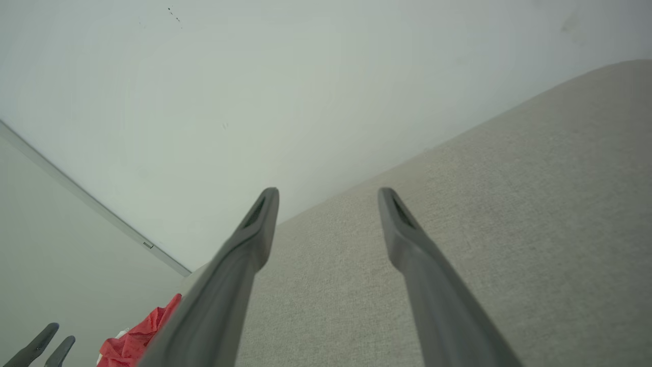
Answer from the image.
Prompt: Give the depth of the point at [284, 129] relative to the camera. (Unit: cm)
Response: 65.2 cm.

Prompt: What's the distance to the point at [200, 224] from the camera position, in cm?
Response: 89.2 cm.

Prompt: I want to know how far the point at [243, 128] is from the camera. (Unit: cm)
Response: 66.9 cm.

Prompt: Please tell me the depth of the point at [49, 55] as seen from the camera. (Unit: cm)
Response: 63.6 cm.

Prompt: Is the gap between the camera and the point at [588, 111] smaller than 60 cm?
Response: Yes.

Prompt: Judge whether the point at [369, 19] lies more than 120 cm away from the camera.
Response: No.

